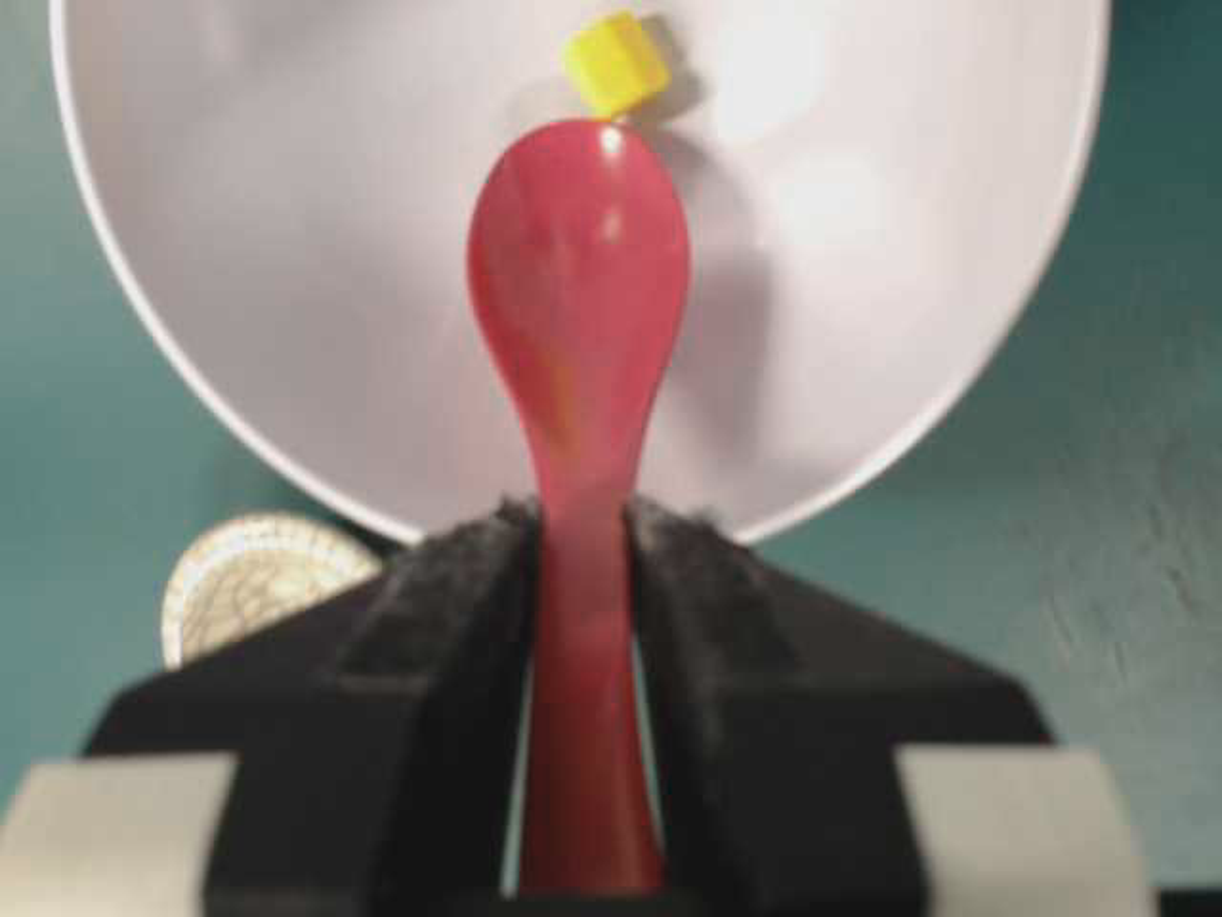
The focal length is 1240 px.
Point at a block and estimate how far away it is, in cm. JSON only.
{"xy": [615, 60], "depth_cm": 22.6}
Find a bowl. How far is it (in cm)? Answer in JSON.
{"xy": [249, 251], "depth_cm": 21.5}
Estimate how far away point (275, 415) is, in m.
0.209
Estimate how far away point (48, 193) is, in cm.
27.2
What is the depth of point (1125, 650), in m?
0.264
